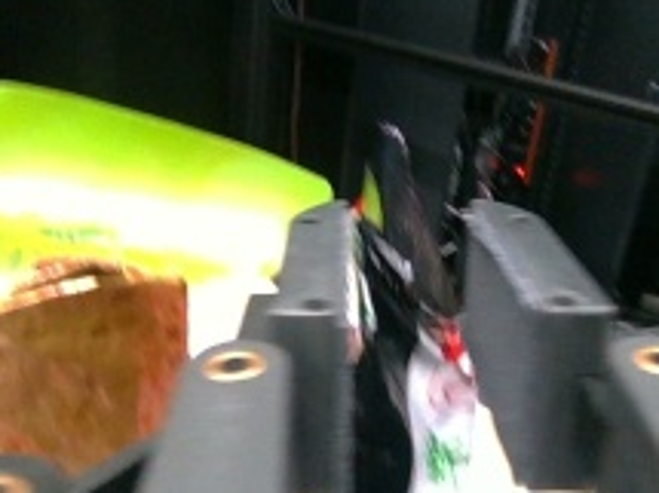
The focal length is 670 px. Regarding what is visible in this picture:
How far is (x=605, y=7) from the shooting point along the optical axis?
5.296 ft

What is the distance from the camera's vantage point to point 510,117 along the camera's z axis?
1.89 meters

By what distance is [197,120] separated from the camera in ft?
5.14

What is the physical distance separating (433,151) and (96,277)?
145.1 centimetres

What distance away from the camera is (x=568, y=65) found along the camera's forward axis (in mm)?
1805

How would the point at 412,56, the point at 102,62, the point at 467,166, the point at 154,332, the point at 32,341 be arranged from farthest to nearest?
the point at 467,166 → the point at 102,62 → the point at 412,56 → the point at 154,332 → the point at 32,341

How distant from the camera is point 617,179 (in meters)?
1.53

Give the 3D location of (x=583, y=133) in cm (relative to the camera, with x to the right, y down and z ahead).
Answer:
(67.1, -29.9, 171.7)

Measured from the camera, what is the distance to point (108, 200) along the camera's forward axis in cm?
21.2

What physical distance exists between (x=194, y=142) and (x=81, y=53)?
121.5cm

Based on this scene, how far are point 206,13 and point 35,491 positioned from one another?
1531 mm

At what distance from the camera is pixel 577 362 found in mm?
76

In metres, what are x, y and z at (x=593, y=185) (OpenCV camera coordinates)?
(0.667, -0.156, 1.655)

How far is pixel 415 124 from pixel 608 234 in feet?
1.74

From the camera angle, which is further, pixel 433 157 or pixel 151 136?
pixel 433 157

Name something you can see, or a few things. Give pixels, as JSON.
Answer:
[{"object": "red-black packet", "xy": [409, 304]}]

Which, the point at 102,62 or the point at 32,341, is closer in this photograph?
the point at 32,341

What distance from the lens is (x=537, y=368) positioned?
0.08m
